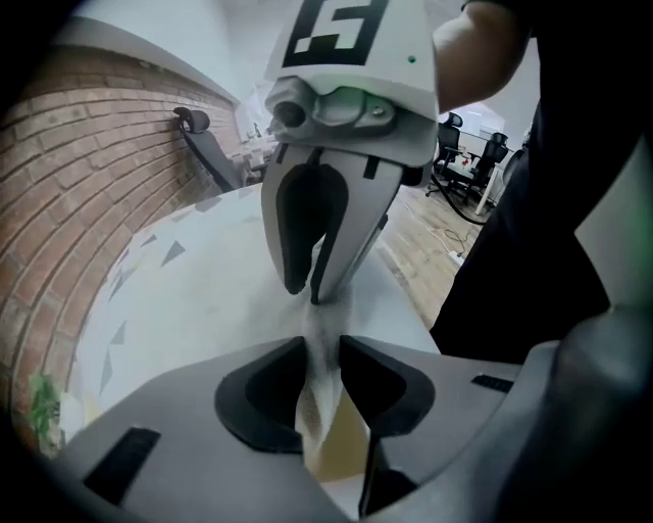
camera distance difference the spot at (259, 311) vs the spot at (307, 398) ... 4.9 cm
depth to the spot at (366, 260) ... 16.9 cm
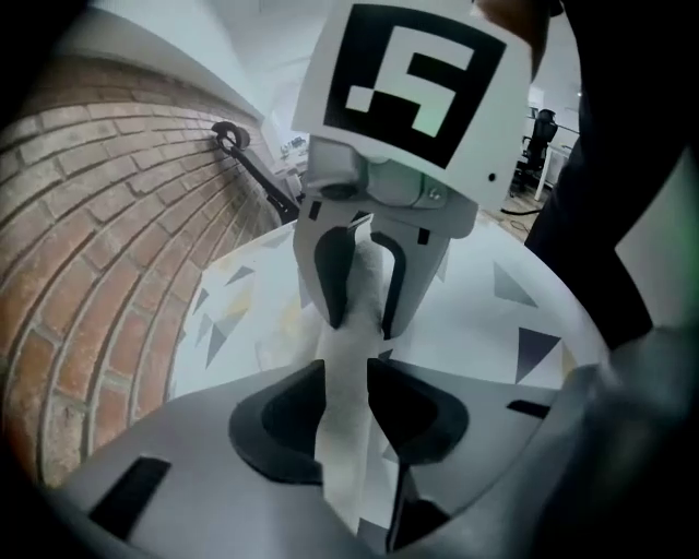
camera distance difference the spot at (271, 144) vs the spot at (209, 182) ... 142.1 cm
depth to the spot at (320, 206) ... 11.7 cm
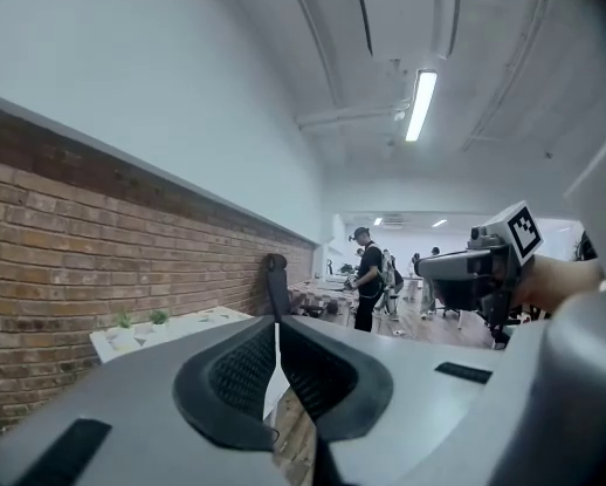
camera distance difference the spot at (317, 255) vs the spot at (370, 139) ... 74.4 cm
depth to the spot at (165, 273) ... 69.2 cm
